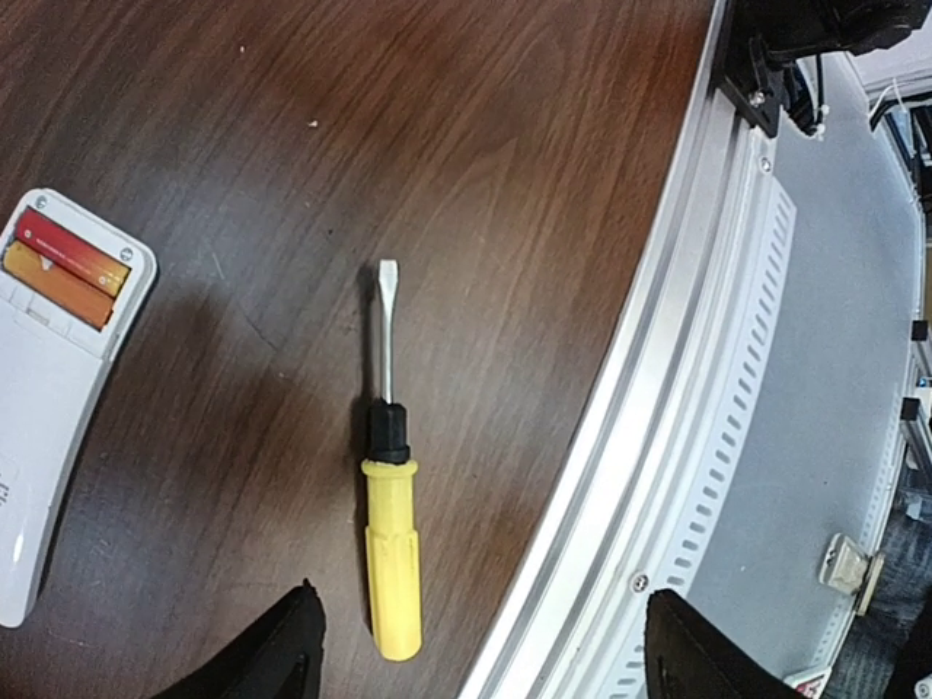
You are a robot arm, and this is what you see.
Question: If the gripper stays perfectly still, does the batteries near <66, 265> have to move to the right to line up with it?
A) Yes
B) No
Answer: A)

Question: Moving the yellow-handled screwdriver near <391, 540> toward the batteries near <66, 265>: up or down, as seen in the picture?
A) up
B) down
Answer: A)

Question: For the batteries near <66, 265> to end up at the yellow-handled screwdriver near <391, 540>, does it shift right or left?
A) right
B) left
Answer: A)

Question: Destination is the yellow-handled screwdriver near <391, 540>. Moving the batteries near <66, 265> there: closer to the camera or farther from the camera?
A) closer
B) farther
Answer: B)

